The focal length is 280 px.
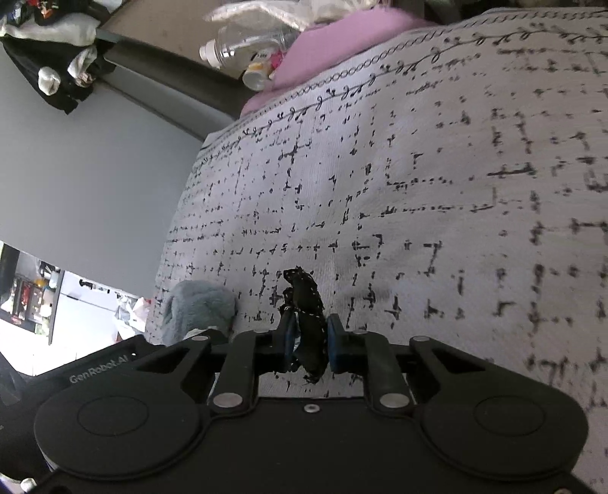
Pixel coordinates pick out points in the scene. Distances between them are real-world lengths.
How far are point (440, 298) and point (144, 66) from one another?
0.69 m

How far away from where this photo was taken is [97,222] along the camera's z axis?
106.5 centimetres

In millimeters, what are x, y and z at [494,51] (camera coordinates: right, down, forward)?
(142, -154, 143)

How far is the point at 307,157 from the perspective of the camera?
27.1 centimetres

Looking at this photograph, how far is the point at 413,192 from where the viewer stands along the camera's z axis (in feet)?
0.57

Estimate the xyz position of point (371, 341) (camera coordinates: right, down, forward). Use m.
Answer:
(0.020, 0.031, 0.091)

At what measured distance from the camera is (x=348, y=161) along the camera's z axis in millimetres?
232

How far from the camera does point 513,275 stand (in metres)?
0.11

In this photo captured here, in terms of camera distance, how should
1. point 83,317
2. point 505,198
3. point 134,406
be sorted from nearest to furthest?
point 134,406
point 505,198
point 83,317

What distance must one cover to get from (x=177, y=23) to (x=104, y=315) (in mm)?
2443

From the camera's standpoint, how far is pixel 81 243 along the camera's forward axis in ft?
3.30

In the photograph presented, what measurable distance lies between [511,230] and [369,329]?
10.0cm

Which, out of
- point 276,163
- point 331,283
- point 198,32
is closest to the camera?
point 331,283

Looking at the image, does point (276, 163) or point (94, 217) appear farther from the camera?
point (94, 217)

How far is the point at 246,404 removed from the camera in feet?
0.18

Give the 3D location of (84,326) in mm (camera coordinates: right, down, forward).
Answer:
(-2013, 678, 1853)

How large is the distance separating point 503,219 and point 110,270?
1.47m

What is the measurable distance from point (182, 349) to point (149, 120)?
1585 millimetres

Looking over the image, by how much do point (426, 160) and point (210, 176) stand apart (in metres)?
0.35

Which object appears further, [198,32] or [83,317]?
[83,317]

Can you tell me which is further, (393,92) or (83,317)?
(83,317)

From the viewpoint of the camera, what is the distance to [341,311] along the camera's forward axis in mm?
185

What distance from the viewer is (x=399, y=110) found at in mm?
200
